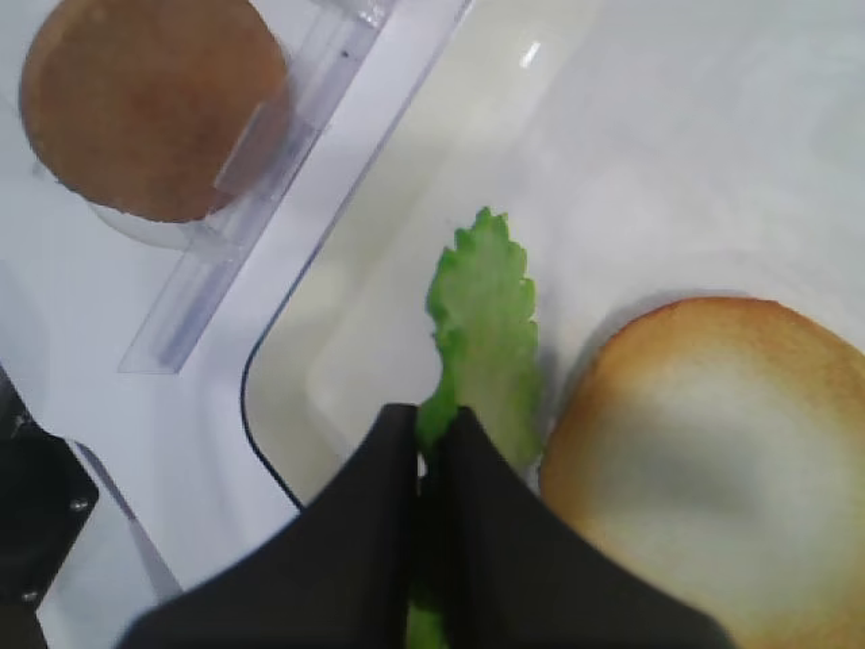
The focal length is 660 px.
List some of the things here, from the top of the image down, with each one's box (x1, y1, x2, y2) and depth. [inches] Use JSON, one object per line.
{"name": "brown burger patty", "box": [20, 0, 287, 222], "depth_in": 9.4}
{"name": "white tray", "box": [246, 0, 865, 502], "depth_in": 8.1}
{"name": "clear plastic holder", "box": [119, 0, 397, 373], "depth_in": 10.9}
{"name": "toasted bread bun", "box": [541, 297, 865, 649], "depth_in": 6.8}

